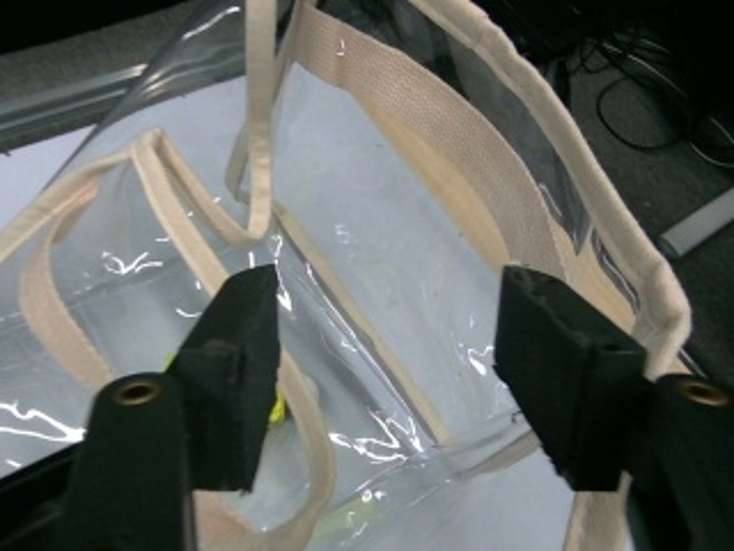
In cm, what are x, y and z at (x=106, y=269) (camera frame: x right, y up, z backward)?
(-16.0, 0.3, -29.9)

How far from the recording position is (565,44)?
140.1 centimetres

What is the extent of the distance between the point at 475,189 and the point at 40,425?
25.2 cm

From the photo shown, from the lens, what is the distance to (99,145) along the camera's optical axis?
0.650ft

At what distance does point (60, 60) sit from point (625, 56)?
62.28 inches

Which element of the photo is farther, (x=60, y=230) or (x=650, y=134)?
(x=650, y=134)

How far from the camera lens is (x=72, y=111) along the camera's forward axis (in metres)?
1.096

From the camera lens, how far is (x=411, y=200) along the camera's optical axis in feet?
1.226

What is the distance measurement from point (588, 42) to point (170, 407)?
5.840 feet

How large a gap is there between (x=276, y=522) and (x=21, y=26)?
1093 mm

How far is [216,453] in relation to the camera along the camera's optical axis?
0.072 metres

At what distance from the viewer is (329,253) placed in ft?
1.107

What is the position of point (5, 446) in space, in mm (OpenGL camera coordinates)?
(-187, -89, -250)

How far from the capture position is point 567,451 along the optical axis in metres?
0.078

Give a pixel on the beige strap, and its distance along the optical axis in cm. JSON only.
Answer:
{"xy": [258, 148], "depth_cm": 22.3}

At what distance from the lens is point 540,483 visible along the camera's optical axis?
0.983 feet

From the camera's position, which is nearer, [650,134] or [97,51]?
[97,51]

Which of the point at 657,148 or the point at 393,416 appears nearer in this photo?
the point at 393,416
